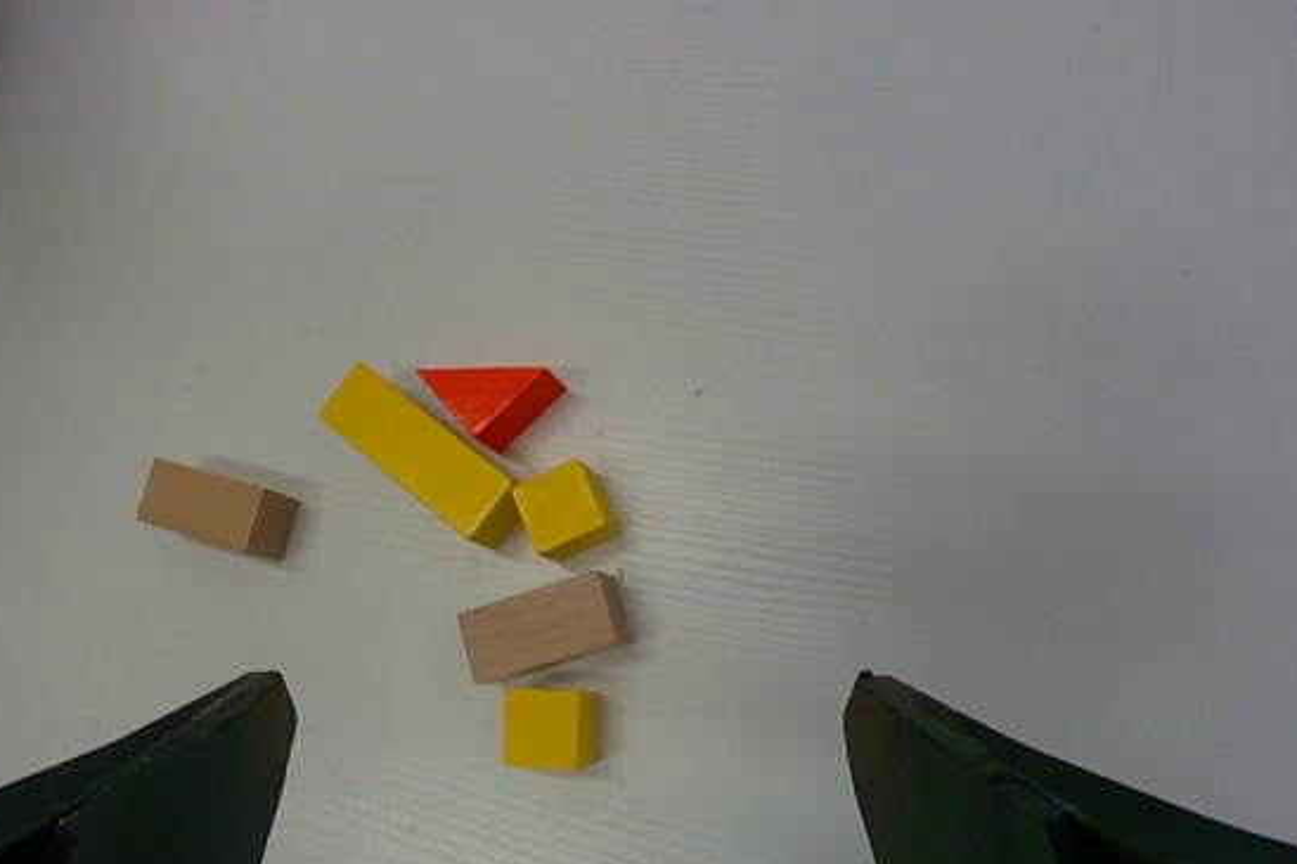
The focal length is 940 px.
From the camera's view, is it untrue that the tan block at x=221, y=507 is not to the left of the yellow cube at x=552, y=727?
yes
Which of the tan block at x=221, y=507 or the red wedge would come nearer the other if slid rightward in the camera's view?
the tan block
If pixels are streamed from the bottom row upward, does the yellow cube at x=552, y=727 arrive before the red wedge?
yes
